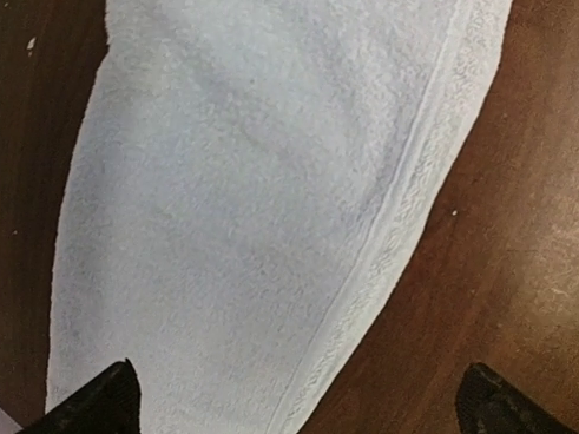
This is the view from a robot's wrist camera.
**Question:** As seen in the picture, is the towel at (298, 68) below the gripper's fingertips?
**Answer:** No.

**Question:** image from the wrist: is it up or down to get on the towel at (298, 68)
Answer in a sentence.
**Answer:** Per the wrist feed, pointing the jaws at the towel at (298, 68) needs a move up.

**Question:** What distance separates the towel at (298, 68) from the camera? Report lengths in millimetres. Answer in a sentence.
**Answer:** Relative to the camera, the towel at (298, 68) sits at a depth of 162mm.

